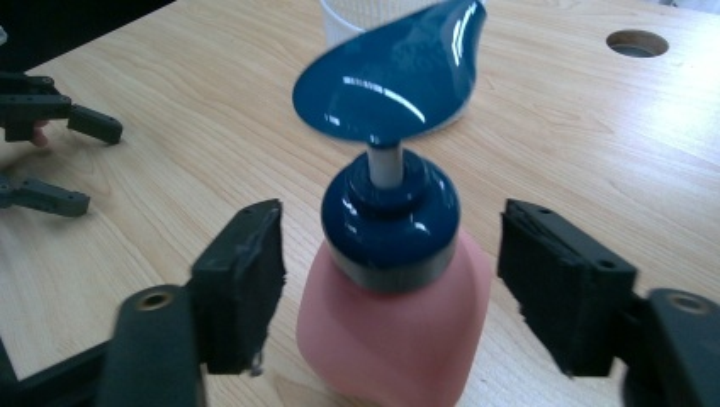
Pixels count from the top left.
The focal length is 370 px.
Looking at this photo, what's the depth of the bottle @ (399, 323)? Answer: It's about 4.6in away.
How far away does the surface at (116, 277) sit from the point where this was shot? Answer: Somewhere near 9.8in.
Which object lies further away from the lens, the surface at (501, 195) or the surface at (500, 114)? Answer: The surface at (500, 114) sits farther back.
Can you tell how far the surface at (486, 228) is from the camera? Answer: It's 9.3in away.
